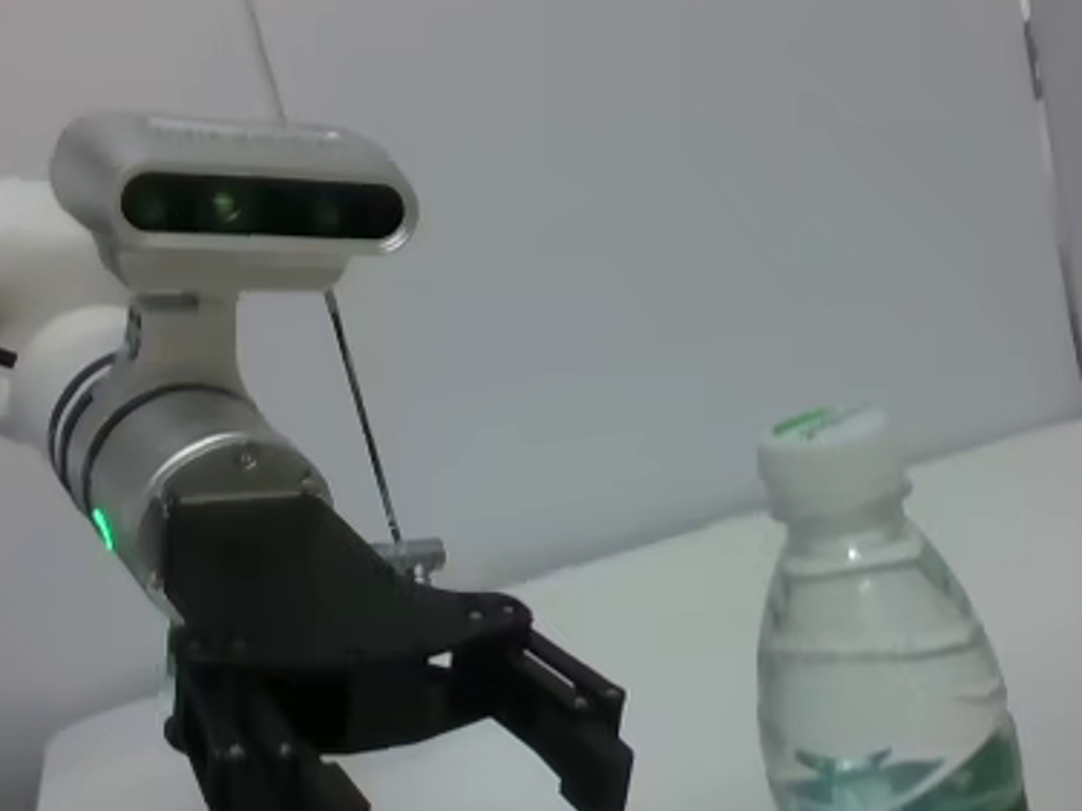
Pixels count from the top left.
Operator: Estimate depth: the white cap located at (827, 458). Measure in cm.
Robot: 38.5 cm
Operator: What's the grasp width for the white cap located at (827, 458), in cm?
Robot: 3.1 cm
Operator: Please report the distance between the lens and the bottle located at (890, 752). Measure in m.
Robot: 0.393 m
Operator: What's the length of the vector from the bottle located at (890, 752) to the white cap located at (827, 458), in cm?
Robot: 6.8 cm
